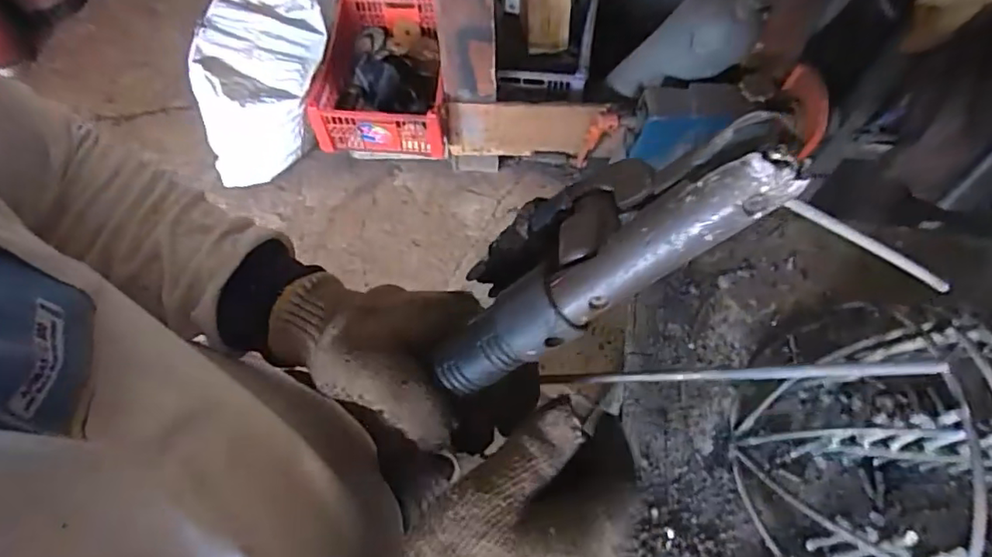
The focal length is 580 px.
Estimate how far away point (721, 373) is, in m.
0.267
